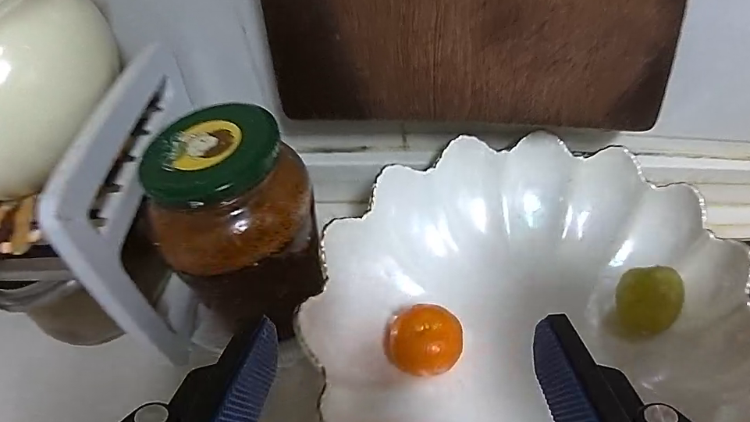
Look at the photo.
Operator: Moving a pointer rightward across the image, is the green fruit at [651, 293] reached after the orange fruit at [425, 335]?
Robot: Yes
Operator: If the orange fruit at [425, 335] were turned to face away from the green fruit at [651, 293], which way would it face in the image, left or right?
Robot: Left
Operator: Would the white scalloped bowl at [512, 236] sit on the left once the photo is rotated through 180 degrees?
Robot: Yes
